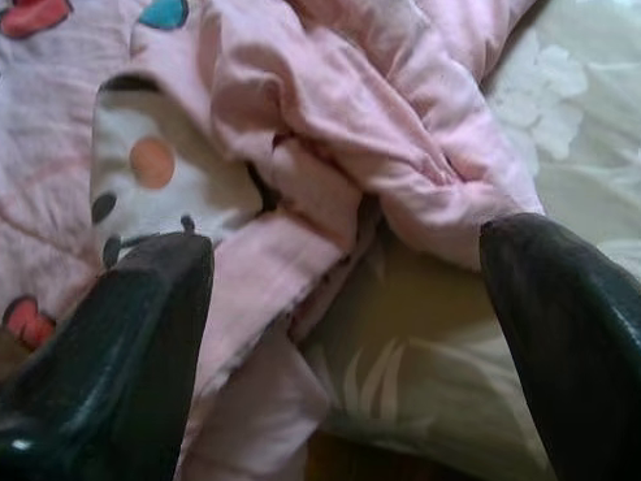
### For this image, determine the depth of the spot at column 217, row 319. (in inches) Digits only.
10.1

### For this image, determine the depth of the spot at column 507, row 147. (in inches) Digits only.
11.5

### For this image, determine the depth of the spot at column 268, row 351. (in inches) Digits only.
11.1

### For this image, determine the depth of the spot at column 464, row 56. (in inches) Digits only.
12.8

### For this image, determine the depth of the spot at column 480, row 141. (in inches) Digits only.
11.3

